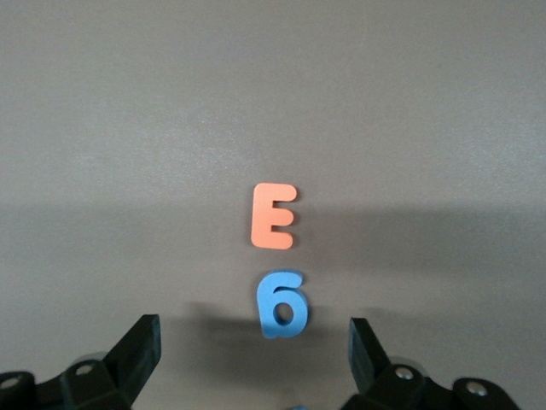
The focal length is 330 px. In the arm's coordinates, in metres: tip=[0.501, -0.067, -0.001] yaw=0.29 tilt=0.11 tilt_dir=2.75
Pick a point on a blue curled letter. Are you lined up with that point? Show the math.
Blue curled letter: pixel (277, 288)
Spot straight below the gripper: (257, 327)
Offset right in the image ~ 0.012 m
Offset up in the image ~ 0.022 m
Image right, in the arm's axes = (cos(yaw), sin(yaw)) = (cos(0.29), sin(0.29)) = (0.958, 0.286)
Image up, in the arm's axes = (-sin(yaw), cos(yaw)) = (-0.286, 0.958)
Move = offset right * image right + offset up * image up = 0.012 * (0.958, 0.286) + 0.022 * (-0.286, 0.958) = (0.005, 0.025) m
Target = tip + move = (0.501, -0.067) + (0.005, 0.025) = (0.506, -0.042) m
Distance to move = sqrt(0.005**2 + 0.025**2) = 0.025 m
Lined up (within 0.02 m)? 0.025 >= 0.02, so no
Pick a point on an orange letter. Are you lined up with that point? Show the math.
Orange letter: pixel (268, 217)
Spot straight below the gripper: (257, 327)
Offset right in the image ~ 0.009 m
Offset up in the image ~ 0.057 m
Image right, in the arm's axes = (cos(yaw), sin(yaw)) = (cos(0.29), sin(0.29)) = (0.958, 0.286)
Image up, in the arm's axes = (-sin(yaw), cos(yaw)) = (-0.286, 0.958)
Move = offset right * image right + offset up * image up = 0.009 * (0.958, 0.286) + 0.057 * (-0.286, 0.958) = (-0.008, 0.057) m
Target = tip + move = (0.501, -0.067) + (-0.008, 0.057) = (0.493, -0.010) m
Distance to move = sqrt((-0.008)**2 + 0.057**2) = 0.058 m
Lined up (within 0.02 m)? 0.058 >= 0.02, so no
